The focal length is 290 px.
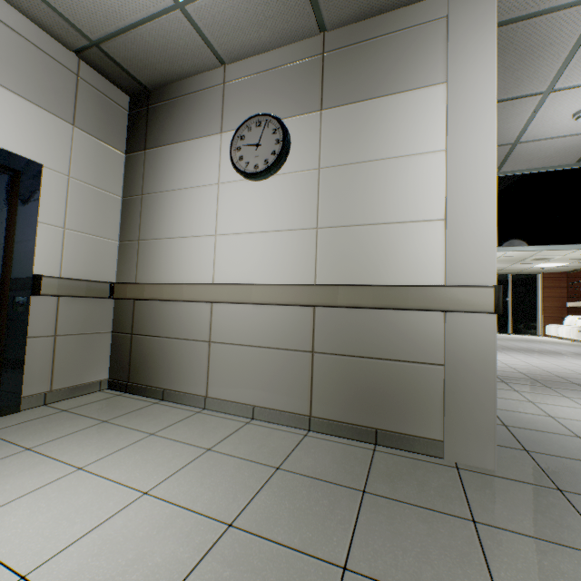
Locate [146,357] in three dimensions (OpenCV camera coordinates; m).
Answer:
(-1.47, 0.68, 2.97)

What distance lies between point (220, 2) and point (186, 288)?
91.1 inches

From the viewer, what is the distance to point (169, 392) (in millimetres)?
2809

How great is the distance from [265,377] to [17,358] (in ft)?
6.71

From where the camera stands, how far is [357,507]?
1.42 meters

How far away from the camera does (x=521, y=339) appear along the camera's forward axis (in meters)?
12.4

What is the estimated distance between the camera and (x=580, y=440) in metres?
2.29

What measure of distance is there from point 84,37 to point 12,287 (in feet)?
7.55

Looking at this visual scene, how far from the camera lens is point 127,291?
3.06m

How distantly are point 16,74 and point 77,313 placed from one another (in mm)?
2056

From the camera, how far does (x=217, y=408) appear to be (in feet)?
8.51

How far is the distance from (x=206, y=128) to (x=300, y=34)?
1.16 metres

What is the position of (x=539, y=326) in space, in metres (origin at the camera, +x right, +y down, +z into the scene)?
(12.78, 1.84, 14.90)

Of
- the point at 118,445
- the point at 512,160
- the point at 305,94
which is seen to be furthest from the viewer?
the point at 512,160

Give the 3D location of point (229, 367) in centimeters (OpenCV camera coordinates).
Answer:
(-55, 69, 260)

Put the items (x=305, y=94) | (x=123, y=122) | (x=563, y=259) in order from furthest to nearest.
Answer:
(x=563, y=259)
(x=123, y=122)
(x=305, y=94)

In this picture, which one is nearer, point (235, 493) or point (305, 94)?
point (235, 493)

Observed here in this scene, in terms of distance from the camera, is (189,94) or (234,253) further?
(189,94)

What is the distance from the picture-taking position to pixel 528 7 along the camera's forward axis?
2.20m

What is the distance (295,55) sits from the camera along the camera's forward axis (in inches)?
101

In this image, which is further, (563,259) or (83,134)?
(563,259)

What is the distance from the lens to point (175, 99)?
10.1ft

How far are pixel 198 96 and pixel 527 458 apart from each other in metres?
4.13
